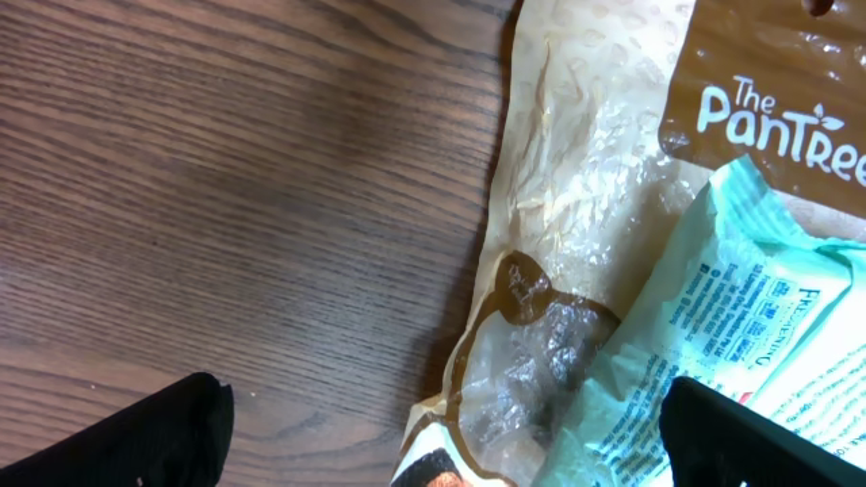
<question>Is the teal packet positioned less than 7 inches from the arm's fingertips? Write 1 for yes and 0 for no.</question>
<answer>1</answer>
